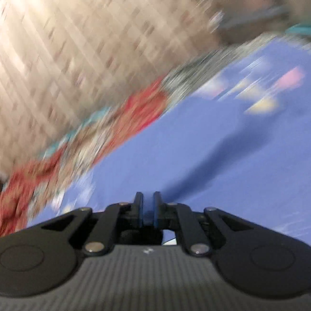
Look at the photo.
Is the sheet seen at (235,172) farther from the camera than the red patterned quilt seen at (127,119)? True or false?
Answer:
False.
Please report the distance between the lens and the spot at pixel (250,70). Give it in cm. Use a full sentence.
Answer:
The spot at pixel (250,70) has a depth from the camera of 39.7 centimetres.
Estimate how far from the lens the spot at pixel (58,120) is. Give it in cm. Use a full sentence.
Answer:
Measured from the camera, the spot at pixel (58,120) is 115.5 centimetres away.
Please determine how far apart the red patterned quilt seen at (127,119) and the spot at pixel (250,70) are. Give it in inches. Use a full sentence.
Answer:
As the crow flies, the red patterned quilt seen at (127,119) to the spot at pixel (250,70) is 17.3 inches.
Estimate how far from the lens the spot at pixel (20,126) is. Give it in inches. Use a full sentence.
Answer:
Along the camera's viewing axis, the spot at pixel (20,126) is 44.2 inches out.
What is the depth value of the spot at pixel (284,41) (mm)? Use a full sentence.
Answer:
The spot at pixel (284,41) is at a depth of 381 millimetres.
